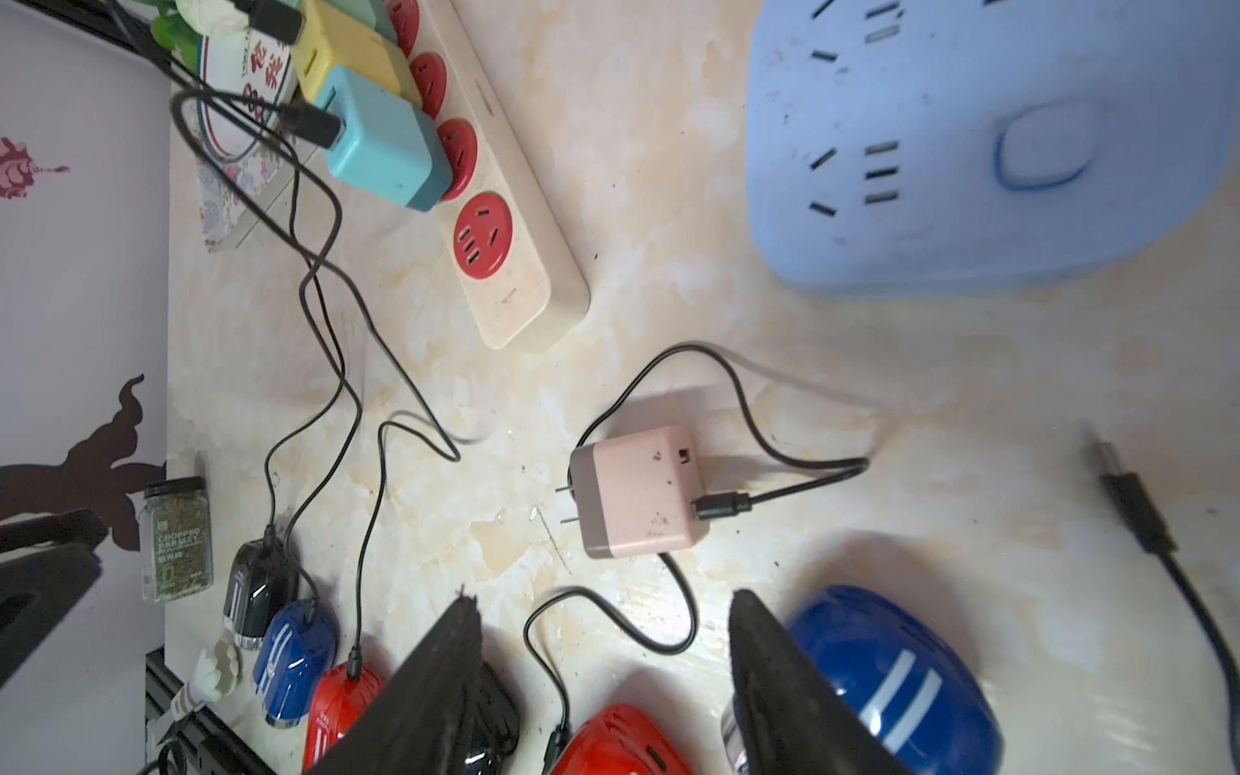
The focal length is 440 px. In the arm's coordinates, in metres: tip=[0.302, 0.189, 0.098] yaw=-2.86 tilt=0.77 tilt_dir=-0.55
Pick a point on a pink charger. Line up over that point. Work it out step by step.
Pink charger: pixel (637, 493)
Going straight down, the gripper lands at: (730, 529)
Gap right in the picture ~ -0.025 m
Gap up in the picture ~ 0.015 m
Picture right, in the arm's axes = (cos(yaw), sin(yaw)) = (cos(-2.86), sin(-2.86)) = (-0.961, -0.278)
Picture up, in the arm's axes = (-sin(yaw), cos(yaw)) = (0.278, -0.961)
Move = gap right * picture right + gap up * picture up = -0.025 * (-0.961, -0.278) + 0.015 * (0.278, -0.961) = (0.028, -0.007) m
Target = tip + move = (0.302, 0.189) + (0.028, -0.007) = (0.330, 0.182) m
Length of the move = sqrt(0.028**2 + (-0.007)**2) = 0.029 m
Lined up before the move (within 0.02 m)? 0.029 >= 0.02, so no
